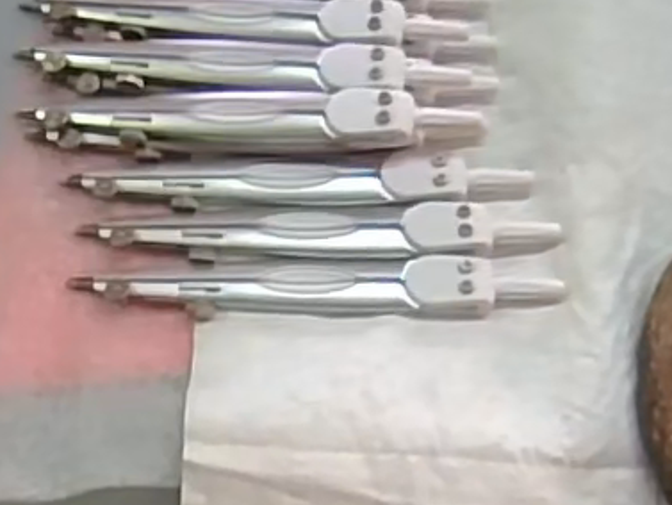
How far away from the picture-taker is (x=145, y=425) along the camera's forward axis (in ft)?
0.835

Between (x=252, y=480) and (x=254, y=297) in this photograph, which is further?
(x=254, y=297)

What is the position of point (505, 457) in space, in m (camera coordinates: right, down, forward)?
(0.042, 0.050, 0.253)

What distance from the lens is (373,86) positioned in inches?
10.85

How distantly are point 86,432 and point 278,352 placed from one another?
0.052 metres

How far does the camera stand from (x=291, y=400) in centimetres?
25.1

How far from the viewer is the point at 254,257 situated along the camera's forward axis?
0.907 feet

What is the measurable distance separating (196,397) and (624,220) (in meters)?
0.126

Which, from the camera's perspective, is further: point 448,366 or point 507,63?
point 507,63

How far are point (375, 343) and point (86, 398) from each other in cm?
7.6

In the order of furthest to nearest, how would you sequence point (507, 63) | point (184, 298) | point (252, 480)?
point (507, 63) → point (184, 298) → point (252, 480)

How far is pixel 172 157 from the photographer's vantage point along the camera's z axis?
0.940 ft

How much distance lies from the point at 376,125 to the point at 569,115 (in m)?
0.057

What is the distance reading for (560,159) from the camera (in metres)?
0.281

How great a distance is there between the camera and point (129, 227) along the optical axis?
27.8 cm

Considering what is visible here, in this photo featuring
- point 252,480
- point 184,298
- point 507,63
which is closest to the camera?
point 252,480

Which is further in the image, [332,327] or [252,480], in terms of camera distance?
[332,327]

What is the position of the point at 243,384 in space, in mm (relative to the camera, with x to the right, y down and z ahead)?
(-23, 33, 251)

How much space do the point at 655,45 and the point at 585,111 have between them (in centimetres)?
3.4

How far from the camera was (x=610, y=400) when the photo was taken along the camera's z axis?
26.0 cm

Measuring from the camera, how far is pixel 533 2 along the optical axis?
0.299m

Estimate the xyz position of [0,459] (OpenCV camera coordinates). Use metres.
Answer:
(-0.083, 0.051, 0.248)

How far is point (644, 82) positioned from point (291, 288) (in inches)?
4.67
